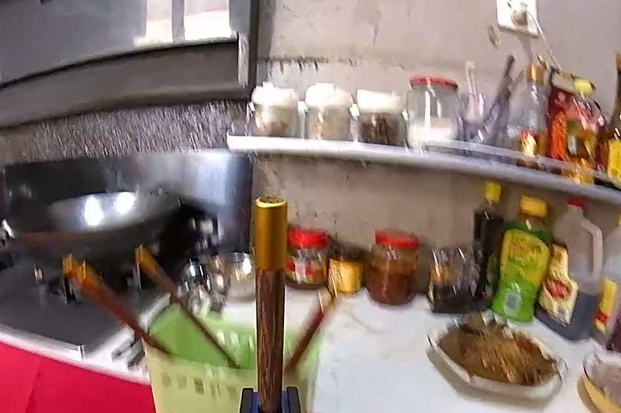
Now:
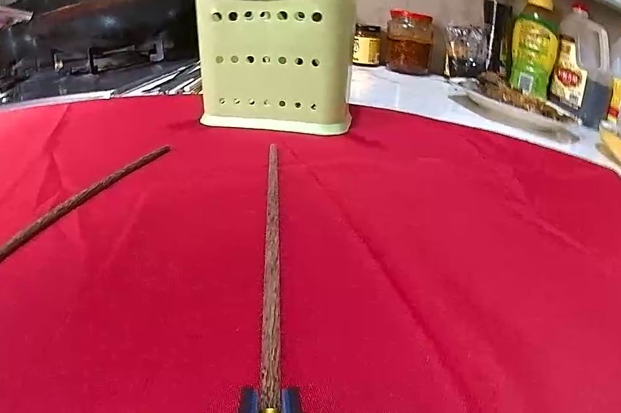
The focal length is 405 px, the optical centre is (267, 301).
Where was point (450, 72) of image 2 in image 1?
[433, 300]
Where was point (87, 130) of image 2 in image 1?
out of view
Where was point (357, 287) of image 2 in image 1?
out of view
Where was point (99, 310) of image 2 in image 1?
out of view
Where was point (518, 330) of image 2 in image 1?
out of view
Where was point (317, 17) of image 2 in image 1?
hidden
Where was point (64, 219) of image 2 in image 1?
out of view
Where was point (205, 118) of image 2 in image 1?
out of view
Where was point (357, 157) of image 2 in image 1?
out of view
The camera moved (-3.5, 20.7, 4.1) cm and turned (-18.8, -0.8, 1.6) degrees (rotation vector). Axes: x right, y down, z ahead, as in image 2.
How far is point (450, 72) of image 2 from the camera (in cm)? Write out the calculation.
Same point in image 1: (433, 300)
Lens distortion: too large to triangulate
Depth by eye ≈ 64.3 cm
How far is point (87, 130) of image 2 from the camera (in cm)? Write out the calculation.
Same point in image 1: out of view, so can't triangulate
Depth by eye ≈ 37.4 cm
